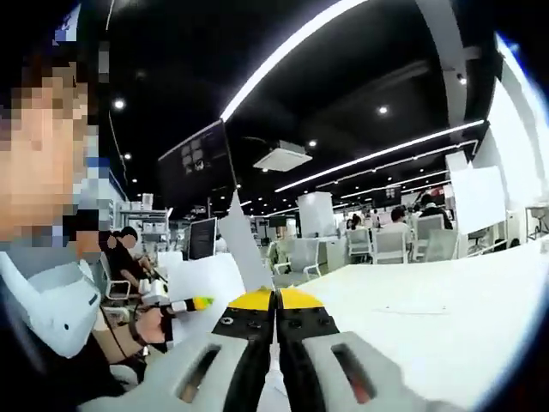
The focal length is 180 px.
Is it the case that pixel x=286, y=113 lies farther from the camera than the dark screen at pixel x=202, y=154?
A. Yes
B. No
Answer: A. Yes
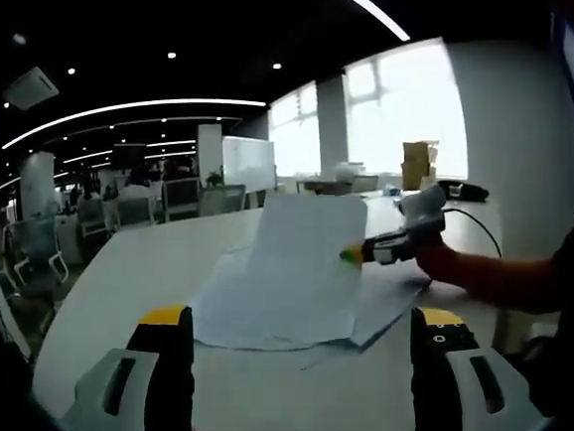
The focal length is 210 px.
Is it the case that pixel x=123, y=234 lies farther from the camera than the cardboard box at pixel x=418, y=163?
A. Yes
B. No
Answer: B. No
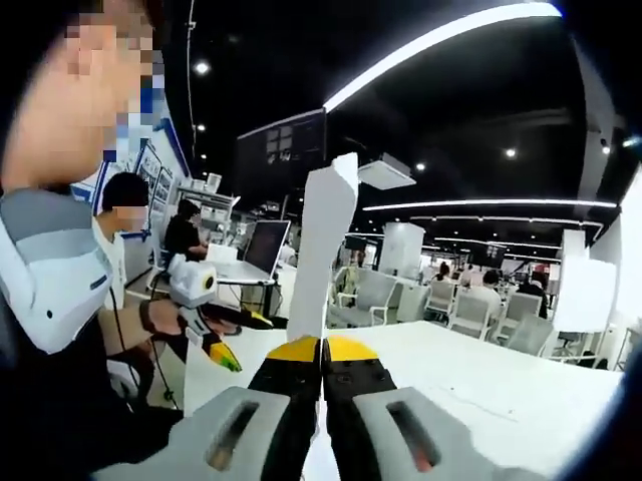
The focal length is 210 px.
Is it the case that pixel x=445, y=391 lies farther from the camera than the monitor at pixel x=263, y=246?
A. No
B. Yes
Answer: A. No
